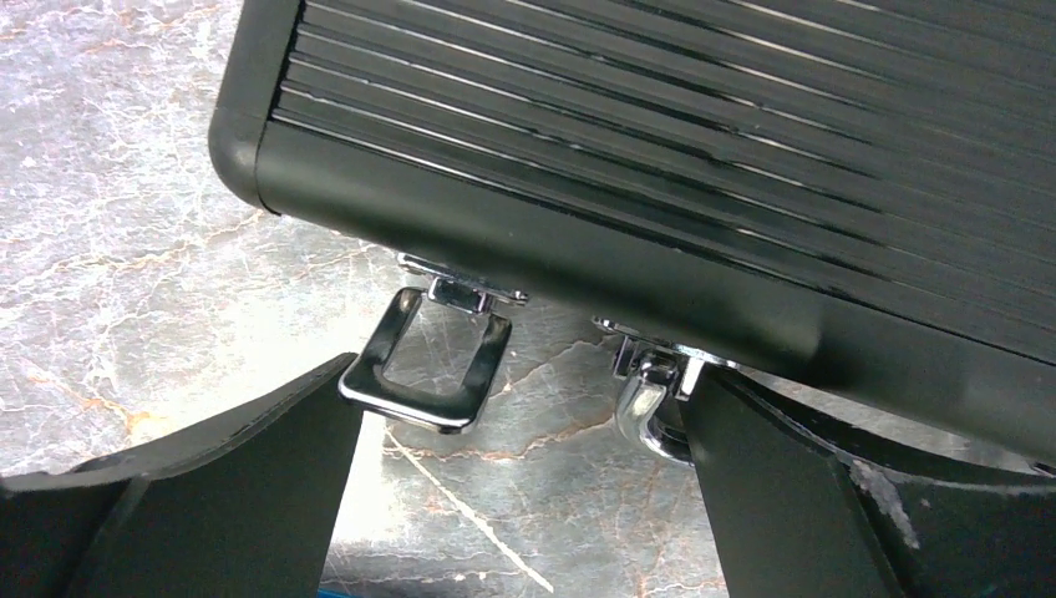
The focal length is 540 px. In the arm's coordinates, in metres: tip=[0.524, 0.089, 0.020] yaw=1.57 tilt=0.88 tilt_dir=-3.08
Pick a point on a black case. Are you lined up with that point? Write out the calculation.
Black case: at (746, 173)
Spot straight below the gripper: (521, 362)
Error right in the picture ≈ 0.041 m
Error up in the picture ≈ 0.038 m
Picture right, in the arm's axes = (cos(yaw), sin(yaw)) = (cos(1.57), sin(1.57)) = (0.001, 1.000)
Picture up, in the arm's axes = (-sin(yaw), cos(yaw)) = (-1.000, 0.001)
Move = error right * picture right + error up * picture up = 0.041 * (0.001, 1.000) + 0.038 * (-1.000, 0.001) = (-0.038, 0.041) m
Goal = tip + move = (0.524, 0.089) + (-0.038, 0.041) = (0.486, 0.130) m
Distance to move = sqrt((-0.038)^2 + 0.041^2) = 0.056 m
Lined up (within 0.02 m)? 0.056 >= 0.02, so no
